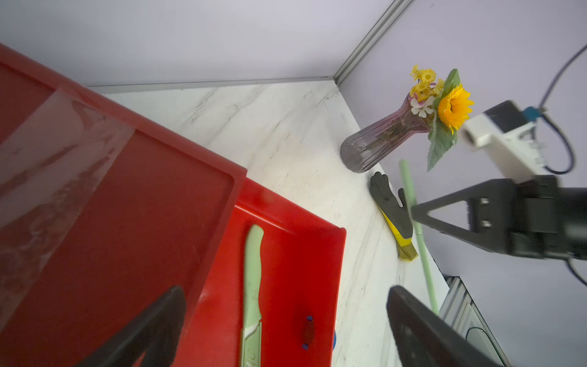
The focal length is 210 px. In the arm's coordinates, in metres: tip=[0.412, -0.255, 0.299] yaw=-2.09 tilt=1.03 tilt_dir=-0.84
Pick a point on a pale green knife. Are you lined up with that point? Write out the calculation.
Pale green knife: pixel (251, 311)
Where the gripper would land if lowered vertically: (225, 297)
Offset right in the image ≈ 0.026 m
Offset up in the image ≈ -0.011 m
Image right, in the arm's axes = (cos(yaw), sin(yaw)) = (cos(-2.09), sin(-2.09)) = (-0.496, -0.868)
Image up, in the arm's axes = (-sin(yaw), cos(yaw)) = (0.868, -0.496)
Move = offset right × image right + offset up × image up = 0.026 × (-0.496, -0.868) + (-0.011) × (0.868, -0.496) = (-0.022, -0.017) m
Goal = tip + move = (0.412, -0.255) + (-0.022, -0.017) = (0.390, -0.272) m
Distance to move = √((-0.022)² + (-0.017)²) = 0.028 m
Lined up (within 0.02 m)? 0.028 ≥ 0.02, so no
